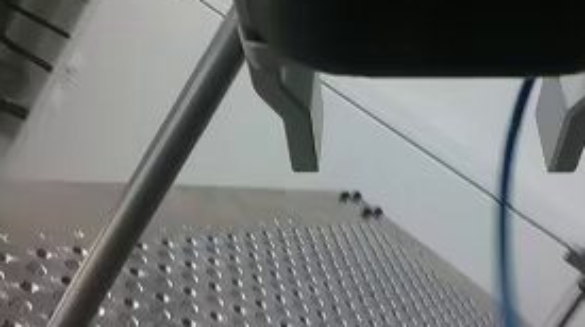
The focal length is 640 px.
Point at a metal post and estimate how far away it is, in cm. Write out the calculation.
Pixel: (181, 128)
Endpoints: (128, 182), (161, 202)
Apparent size = sqrt((161 - 128)^2 + (202 - 182)^2) = 39 px
True size ≈ 1.2 cm
Distance from the camera = focal length * true size / apparent size = 640 * 1.2 / 39 = 19.7 cm
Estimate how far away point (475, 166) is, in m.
1.155
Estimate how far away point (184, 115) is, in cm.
20.1
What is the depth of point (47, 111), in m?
1.559
